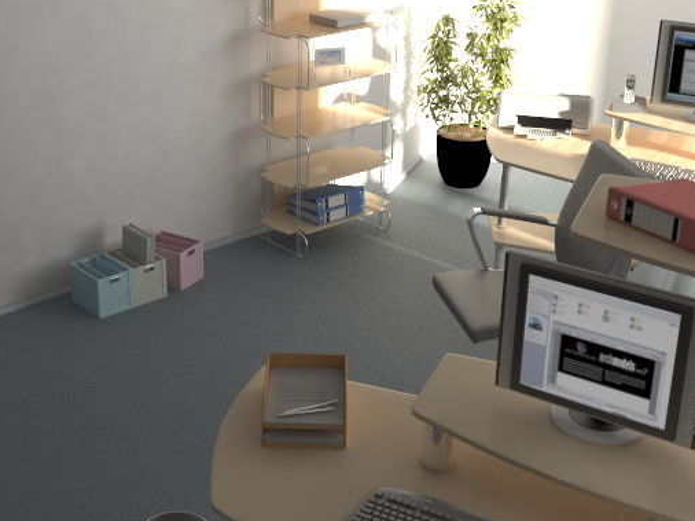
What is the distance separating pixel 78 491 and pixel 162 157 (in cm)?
206

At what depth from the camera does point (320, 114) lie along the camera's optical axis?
625 cm

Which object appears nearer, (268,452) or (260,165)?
(268,452)

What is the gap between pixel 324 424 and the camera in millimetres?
3211

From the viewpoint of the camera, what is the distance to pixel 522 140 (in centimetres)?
562

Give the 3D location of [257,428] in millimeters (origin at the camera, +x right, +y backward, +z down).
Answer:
(-246, -3317, 456)

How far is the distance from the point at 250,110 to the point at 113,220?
3.03 feet

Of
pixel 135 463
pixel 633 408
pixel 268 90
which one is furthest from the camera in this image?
pixel 268 90

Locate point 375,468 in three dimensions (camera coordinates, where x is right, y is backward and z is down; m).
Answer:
(0.07, -3.16, 0.53)

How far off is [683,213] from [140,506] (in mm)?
2328

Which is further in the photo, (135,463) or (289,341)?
(289,341)

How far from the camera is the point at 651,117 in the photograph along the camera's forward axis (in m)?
5.46

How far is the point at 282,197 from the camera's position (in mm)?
6396

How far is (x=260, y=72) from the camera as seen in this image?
20.0 ft

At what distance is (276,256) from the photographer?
6161 mm

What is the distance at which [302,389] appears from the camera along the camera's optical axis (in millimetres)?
3368

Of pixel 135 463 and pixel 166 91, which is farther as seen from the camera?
pixel 166 91

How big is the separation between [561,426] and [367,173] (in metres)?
3.96

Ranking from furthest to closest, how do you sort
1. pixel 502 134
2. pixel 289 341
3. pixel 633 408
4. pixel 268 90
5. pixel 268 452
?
1. pixel 268 90
2. pixel 502 134
3. pixel 289 341
4. pixel 268 452
5. pixel 633 408

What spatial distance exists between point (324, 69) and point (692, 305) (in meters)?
3.61

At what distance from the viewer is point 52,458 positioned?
445 centimetres

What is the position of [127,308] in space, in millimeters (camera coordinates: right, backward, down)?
(-1014, -5568, 221)

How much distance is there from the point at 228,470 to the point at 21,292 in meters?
2.74
